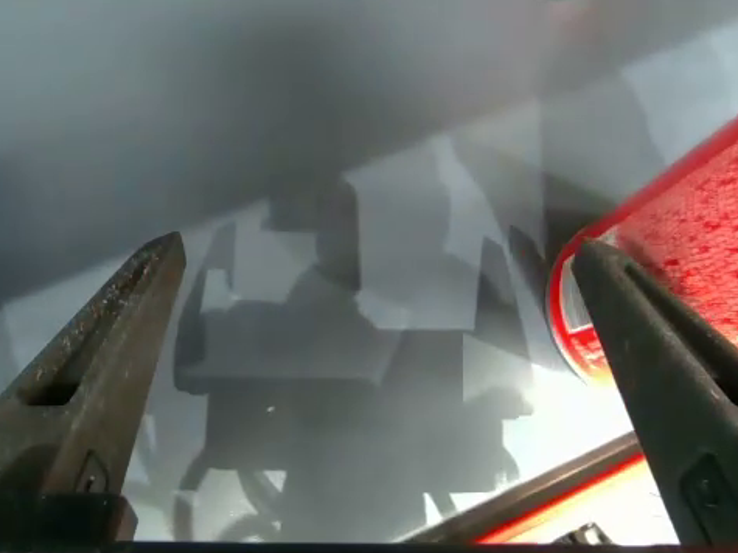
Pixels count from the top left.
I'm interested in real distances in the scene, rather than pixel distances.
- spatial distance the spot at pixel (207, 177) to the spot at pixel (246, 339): 6 cm
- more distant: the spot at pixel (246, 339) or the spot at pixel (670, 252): the spot at pixel (246, 339)
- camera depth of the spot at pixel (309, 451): 16 cm
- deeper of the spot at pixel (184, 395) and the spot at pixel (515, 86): the spot at pixel (515, 86)
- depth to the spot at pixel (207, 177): 18 cm
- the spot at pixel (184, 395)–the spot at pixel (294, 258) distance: 6 cm
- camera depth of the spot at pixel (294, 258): 17 cm
